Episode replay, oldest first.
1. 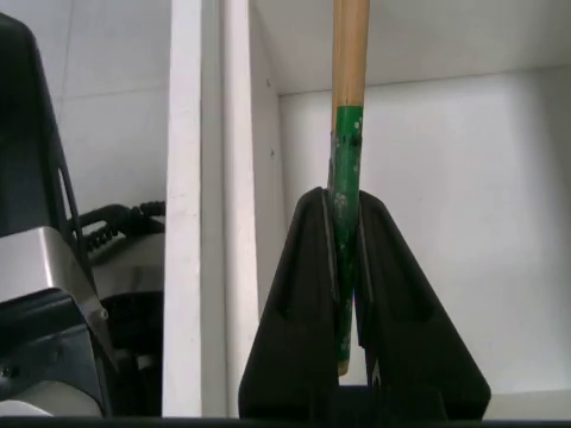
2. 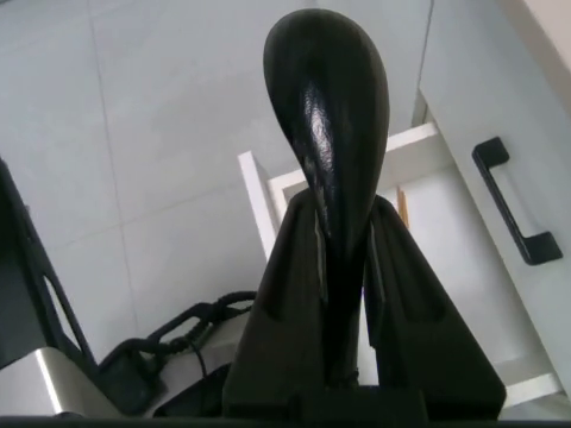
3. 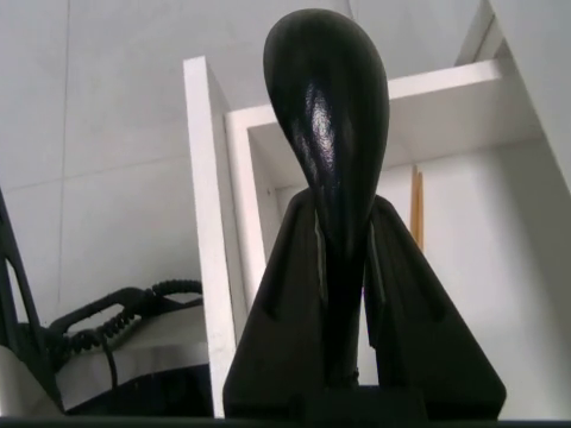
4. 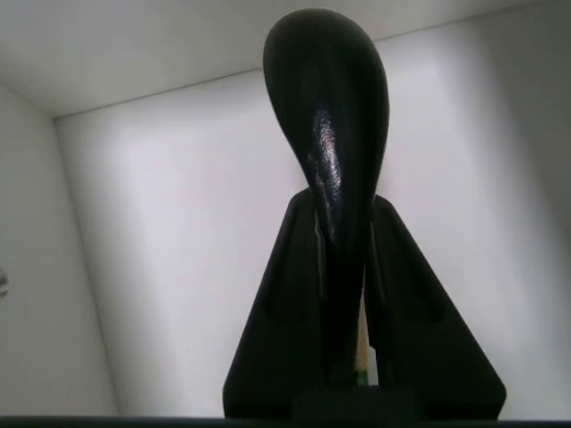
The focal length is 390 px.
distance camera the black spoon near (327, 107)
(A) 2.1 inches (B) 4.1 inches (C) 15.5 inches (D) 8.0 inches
(B)
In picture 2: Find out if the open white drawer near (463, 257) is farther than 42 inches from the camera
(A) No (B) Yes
(A)
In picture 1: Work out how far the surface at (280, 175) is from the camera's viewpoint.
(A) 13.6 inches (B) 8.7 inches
(A)
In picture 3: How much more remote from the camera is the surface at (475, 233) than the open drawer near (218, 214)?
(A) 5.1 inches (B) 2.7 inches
(A)
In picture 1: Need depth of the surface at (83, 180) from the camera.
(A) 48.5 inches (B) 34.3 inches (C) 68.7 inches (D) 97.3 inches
(B)
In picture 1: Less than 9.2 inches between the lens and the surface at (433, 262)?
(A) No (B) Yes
(A)
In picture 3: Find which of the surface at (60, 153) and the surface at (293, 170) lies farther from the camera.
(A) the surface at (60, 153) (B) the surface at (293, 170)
(A)
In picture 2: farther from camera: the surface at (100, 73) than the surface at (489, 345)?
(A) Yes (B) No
(A)
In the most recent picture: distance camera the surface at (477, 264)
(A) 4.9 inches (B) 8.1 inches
(B)
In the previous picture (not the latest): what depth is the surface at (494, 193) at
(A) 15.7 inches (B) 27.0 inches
(A)
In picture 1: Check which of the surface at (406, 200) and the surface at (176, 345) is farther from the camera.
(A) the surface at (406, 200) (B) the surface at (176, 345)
(A)
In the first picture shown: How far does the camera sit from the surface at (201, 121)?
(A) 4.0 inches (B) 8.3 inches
(B)
